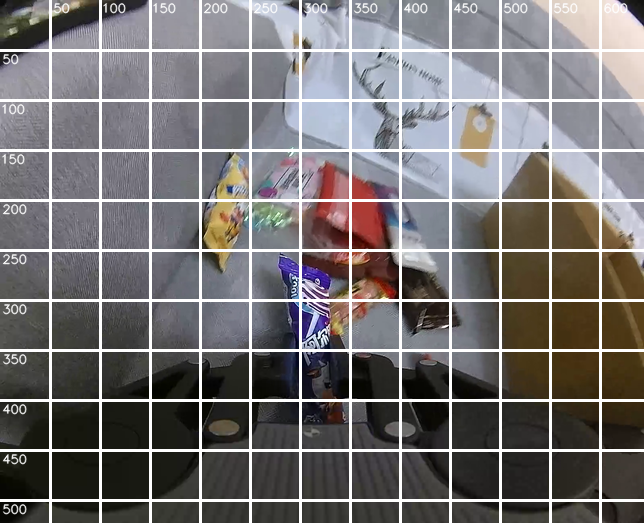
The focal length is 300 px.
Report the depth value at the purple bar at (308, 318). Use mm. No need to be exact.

149 millimeters.

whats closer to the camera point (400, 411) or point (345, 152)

Point (400, 411).

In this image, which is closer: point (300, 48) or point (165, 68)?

Point (165, 68).

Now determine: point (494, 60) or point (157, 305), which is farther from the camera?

Point (494, 60).

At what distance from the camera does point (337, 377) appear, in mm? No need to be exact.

102 millimeters.

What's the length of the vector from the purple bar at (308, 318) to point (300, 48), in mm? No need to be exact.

334 millimeters.

